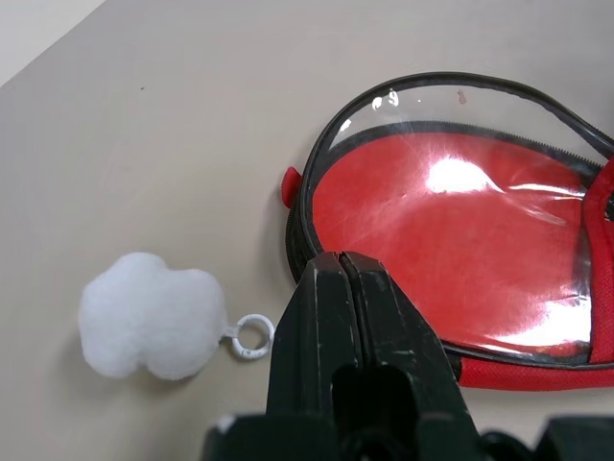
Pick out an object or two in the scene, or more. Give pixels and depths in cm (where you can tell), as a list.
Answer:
- small ring (252, 337)
- white fluffy ball (152, 312)
- paddle (452, 240): 17.4 cm

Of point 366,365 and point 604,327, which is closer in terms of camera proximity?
point 366,365

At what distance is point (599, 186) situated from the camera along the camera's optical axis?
195 millimetres

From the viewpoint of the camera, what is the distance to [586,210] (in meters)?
0.19

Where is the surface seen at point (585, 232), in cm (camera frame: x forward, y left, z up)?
(18.0, -13.4, 0.0)

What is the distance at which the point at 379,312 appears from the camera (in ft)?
0.22

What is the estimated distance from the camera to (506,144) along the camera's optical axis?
0.683 ft

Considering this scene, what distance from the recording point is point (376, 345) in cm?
6.1

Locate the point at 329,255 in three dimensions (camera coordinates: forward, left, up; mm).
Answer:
(88, -5, -5)

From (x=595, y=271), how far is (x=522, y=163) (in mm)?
67

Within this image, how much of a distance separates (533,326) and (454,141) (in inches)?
4.04

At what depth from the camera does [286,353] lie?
6.3 cm

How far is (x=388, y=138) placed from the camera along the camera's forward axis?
202 mm

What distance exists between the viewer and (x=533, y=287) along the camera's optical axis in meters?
0.17

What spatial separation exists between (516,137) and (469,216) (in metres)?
0.07

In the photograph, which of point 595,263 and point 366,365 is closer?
point 366,365

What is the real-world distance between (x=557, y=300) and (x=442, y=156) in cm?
8.7
